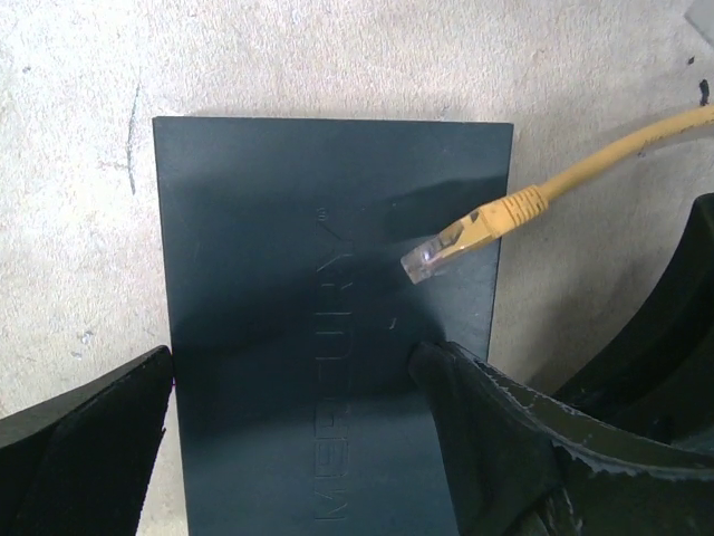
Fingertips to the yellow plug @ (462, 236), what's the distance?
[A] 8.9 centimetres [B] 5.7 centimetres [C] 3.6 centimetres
[B]
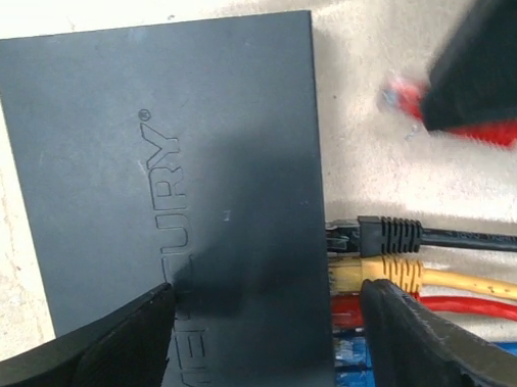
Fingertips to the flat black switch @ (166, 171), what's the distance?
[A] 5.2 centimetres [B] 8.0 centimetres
[A]
